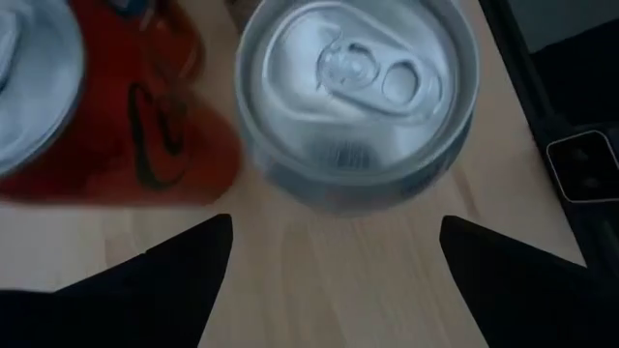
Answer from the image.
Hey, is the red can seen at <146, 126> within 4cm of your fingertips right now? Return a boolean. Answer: false
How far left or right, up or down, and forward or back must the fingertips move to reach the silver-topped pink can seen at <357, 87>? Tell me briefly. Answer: Should be 0.1cm right, 5.0cm up and 1.6cm back.
